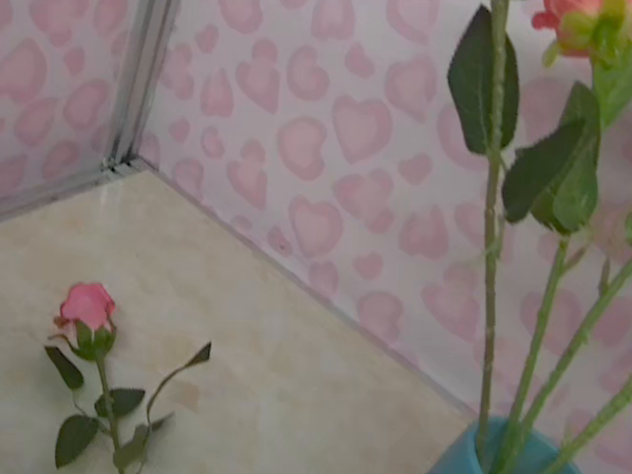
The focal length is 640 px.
Operator: The surface at <388, 191>: more than 100 cm from the lens or not? True or false?
Robot: False.
Operator: Camera distance of the surface at <57, 170>? Answer in a sentence.
Robot: The surface at <57, 170> has a depth from the camera of 80.7 cm.
Operator: What distance separates the surface at <388, 191> from the surface at <268, 263>? Answer in a sentence.
Robot: The segment joining the surface at <388, 191> and the surface at <268, 263> has a length of 16.6 cm.
